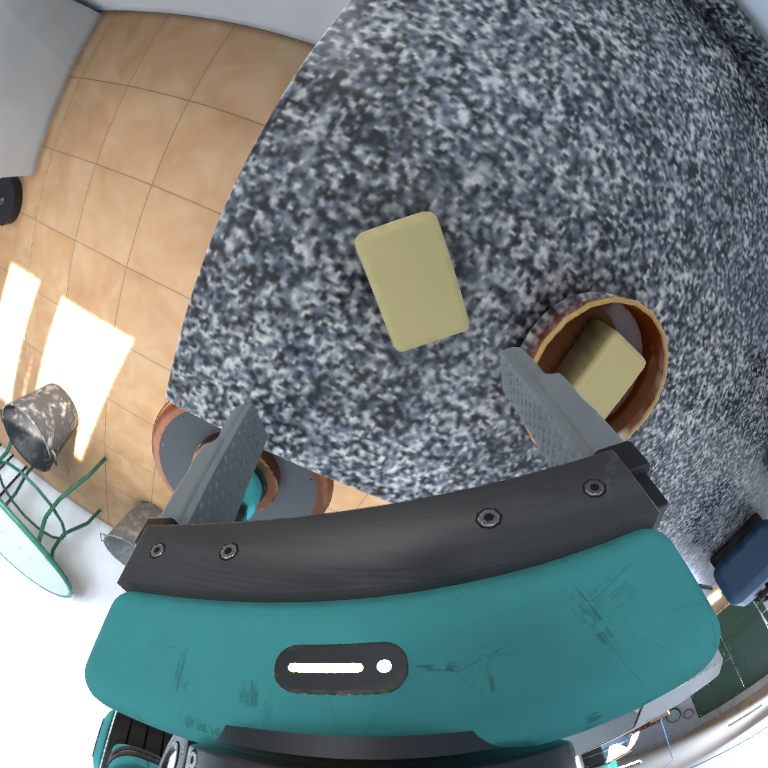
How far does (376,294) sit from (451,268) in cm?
5.1

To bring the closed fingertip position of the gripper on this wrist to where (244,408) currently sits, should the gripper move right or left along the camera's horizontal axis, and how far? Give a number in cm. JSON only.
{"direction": "left", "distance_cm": 5.9}

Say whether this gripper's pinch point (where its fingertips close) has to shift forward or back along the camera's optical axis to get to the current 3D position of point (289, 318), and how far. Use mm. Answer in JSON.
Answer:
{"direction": "forward", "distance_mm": 114}

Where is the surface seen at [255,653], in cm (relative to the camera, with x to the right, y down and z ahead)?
(-1.9, 4.0, 3.9)

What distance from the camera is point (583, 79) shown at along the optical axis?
172mm

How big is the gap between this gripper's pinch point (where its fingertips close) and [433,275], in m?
0.102

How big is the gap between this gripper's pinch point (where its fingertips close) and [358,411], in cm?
15.5

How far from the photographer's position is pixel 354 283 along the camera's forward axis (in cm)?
25.5

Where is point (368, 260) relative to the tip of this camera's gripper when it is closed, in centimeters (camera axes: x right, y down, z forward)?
(-0.6, -8.2, 5.7)

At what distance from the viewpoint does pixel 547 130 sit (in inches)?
7.77

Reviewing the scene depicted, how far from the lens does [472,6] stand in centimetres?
14.9

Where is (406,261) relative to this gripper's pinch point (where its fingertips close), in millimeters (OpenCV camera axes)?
(17, -82, 57)

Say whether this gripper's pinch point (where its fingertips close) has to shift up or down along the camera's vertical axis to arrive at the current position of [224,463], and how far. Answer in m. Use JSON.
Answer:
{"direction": "down", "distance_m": 0.024}

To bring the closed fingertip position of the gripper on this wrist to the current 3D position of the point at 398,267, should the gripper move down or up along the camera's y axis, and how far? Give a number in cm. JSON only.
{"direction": "up", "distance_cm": 7.8}

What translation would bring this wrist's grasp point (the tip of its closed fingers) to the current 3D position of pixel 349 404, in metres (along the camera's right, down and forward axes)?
(-0.027, 0.012, 0.150)

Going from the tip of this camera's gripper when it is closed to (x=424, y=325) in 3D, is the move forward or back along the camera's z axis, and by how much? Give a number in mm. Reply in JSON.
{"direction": "forward", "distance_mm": 77}

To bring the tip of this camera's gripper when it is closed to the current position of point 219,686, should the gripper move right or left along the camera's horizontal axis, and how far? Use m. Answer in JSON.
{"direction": "left", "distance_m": 0.021}

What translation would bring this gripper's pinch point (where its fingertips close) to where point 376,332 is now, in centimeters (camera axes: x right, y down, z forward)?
(-0.3, -4.6, 12.0)

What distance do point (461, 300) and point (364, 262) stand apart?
0.068 m

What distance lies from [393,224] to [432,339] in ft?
0.264
